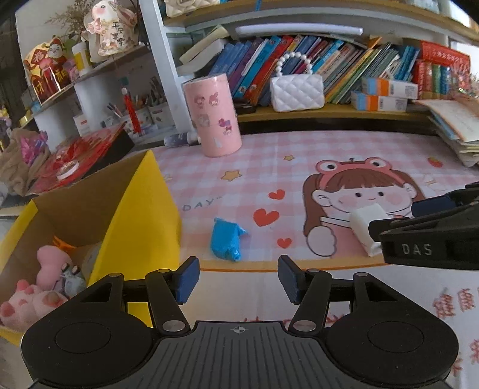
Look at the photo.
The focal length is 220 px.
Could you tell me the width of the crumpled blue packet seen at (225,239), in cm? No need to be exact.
That'd be about 3 centimetres.

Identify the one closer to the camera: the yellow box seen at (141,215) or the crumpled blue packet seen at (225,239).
The yellow box, it seems.

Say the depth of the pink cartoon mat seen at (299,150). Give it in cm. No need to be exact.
Approximately 41 centimetres.

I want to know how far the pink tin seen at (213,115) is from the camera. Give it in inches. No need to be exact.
Close to 15 inches.

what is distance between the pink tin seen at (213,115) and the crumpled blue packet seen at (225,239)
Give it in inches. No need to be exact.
roughly 10 inches

